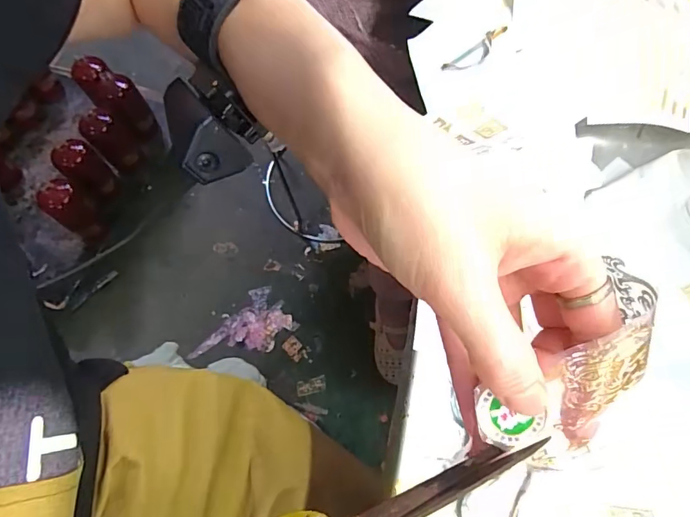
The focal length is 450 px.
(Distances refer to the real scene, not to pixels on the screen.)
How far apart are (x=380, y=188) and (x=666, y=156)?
568 millimetres

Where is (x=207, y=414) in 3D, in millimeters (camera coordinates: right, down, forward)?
(-124, 142, 419)

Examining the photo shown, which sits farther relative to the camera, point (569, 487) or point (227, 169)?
point (569, 487)

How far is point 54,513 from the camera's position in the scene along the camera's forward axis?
0.681 feet

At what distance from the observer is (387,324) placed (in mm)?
999

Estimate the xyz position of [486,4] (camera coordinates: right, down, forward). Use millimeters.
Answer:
(144, -257, 460)

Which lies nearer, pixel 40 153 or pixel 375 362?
pixel 375 362

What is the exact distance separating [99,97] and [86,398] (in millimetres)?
988

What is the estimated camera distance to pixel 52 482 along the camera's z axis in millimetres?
207

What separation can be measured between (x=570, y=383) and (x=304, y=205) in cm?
112.0

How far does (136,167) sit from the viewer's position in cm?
121.4

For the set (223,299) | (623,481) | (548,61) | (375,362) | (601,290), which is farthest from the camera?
(223,299)

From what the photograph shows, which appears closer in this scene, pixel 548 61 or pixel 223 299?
pixel 548 61

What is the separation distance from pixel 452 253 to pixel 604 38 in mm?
437

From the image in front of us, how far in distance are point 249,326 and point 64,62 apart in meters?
0.953

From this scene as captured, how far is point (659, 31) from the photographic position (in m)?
0.437

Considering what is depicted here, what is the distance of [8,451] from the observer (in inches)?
7.44

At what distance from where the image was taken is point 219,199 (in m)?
1.265

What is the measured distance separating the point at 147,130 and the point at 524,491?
1207 millimetres

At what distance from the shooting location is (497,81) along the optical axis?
17.40 inches

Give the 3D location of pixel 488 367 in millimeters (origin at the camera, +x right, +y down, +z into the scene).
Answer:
(47, 36, 145)

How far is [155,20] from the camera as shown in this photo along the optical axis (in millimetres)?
269

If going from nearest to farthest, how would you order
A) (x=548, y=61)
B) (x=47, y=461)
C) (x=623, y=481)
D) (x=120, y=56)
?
(x=47, y=461) → (x=623, y=481) → (x=548, y=61) → (x=120, y=56)
